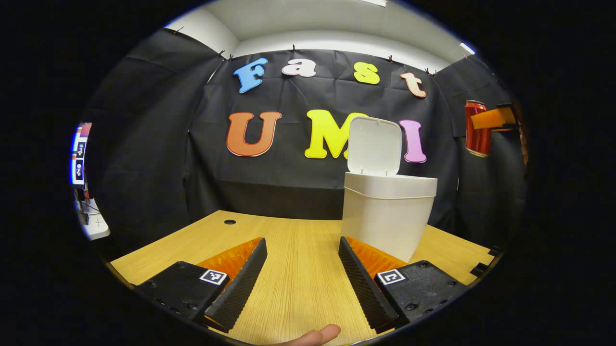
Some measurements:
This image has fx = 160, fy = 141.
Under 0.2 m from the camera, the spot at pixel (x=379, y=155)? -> no
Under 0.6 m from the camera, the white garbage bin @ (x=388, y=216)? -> yes
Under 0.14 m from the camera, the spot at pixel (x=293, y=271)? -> no
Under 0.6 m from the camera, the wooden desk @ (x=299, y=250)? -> yes
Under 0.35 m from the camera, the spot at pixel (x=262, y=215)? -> no
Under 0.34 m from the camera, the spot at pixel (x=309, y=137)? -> no
